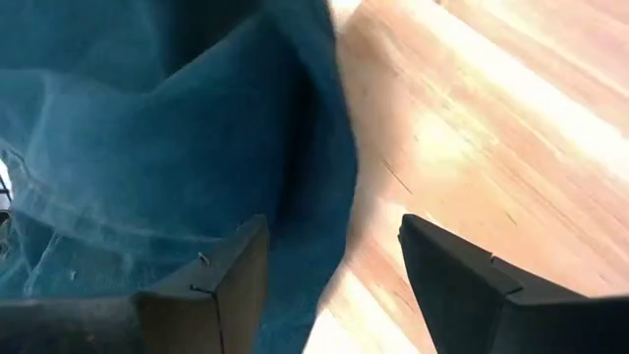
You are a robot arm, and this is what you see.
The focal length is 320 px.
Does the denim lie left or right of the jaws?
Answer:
Left
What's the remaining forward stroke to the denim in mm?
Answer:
45 mm
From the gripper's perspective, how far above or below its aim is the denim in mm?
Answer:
Up: 22 mm
